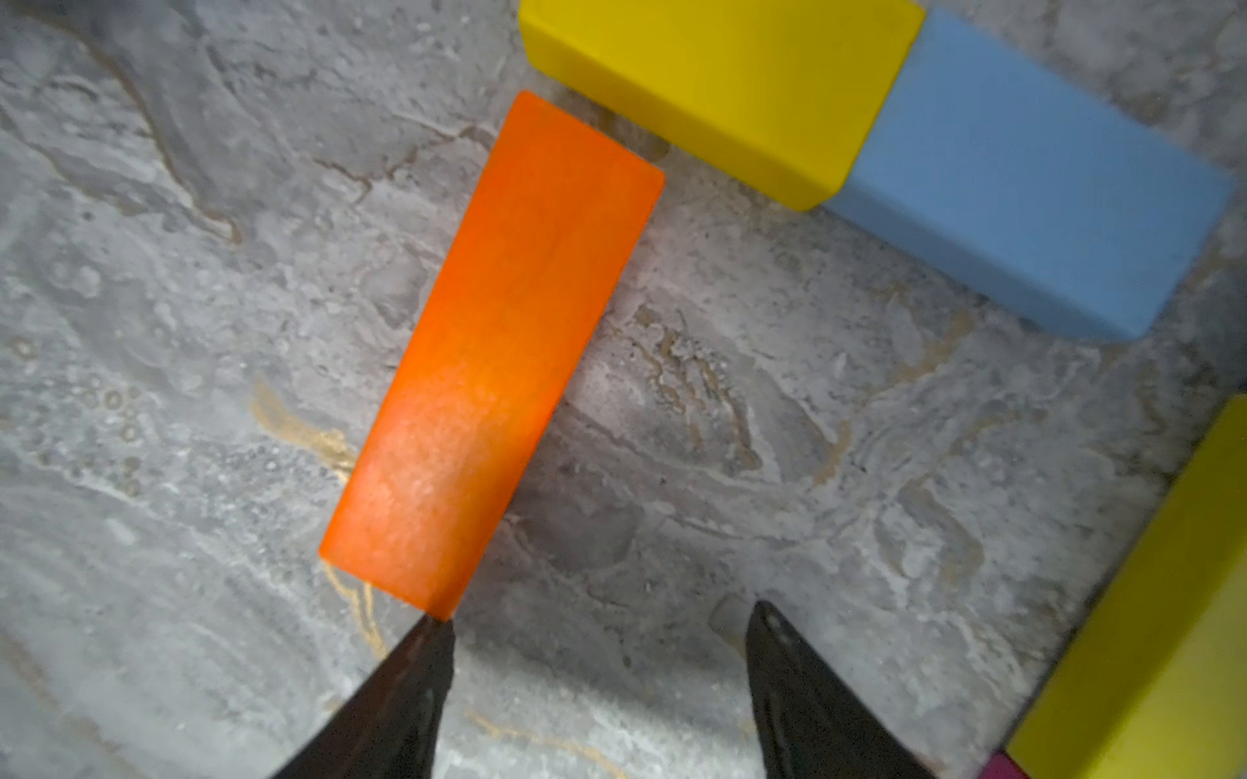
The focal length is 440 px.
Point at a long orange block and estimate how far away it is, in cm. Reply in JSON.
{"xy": [492, 350], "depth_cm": 7.8}
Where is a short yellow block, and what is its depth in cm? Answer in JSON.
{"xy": [715, 87], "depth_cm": 7.2}
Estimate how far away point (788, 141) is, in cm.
7.3
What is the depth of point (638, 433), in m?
0.095
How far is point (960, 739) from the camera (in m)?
0.105
